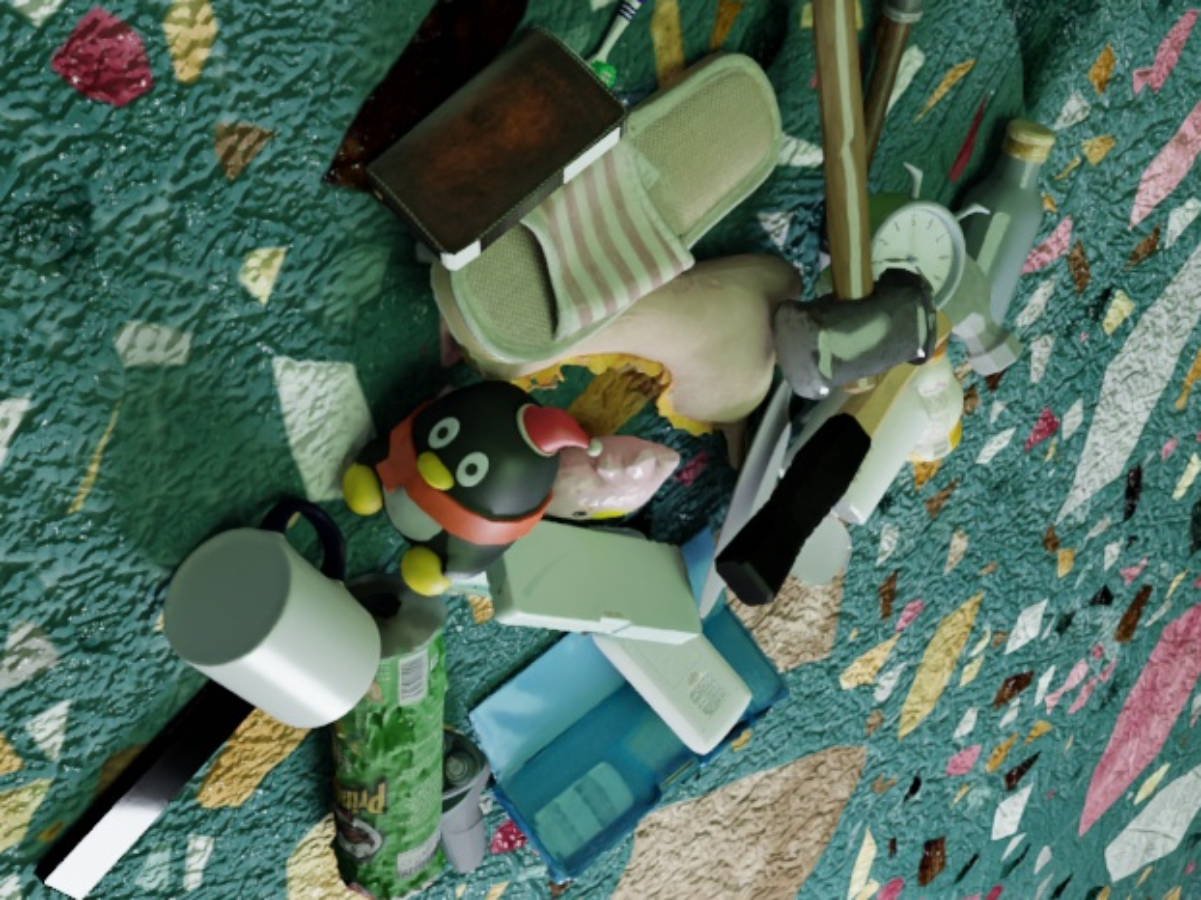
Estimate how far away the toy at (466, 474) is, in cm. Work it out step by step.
Opposite edges: (403, 578), (580, 423)
Physical size across the view ≈ 13.0 cm
Size in the image = √((580 − 403)² + (578 − 423)²) = 235 px
Focal length ≈ 1770 px
Depth = focal length × physical size ÷ size in the image = 1770 × 13.0 ÷ 235 = 97.9 cm
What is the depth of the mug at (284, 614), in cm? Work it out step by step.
Opposite edges: (224, 530), (325, 725)
Physical size across the view ≈ 11.9 cm
Size in the image = √((325 − 224)² + (725 − 530)²) = 220 px
Depth = focal length × physical size ÷ size in the image = 1770 × 11.9 ÷ 220 = 95.7 cm
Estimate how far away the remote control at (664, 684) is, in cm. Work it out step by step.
Opposite edges: (596, 635), (705, 754)
Physical size across the view ≈ 11.4 cm
Size in the image = √((705 − 596)² + (754 − 635)²) = 161 px
Depth = focal length × physical size ÷ size in the image = 1770 × 11.4 ÷ 161 = 125.3 cm
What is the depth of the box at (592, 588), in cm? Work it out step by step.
Opposite edges: (452, 576), (697, 603)
Physical size across the view ≈ 15.6 cm
Size in the image = √((697 − 452)² + (603 − 576)²) = 246 px
Depth = focal length × physical size ÷ size in the image = 1770 × 15.6 ÷ 246 = 112.2 cm
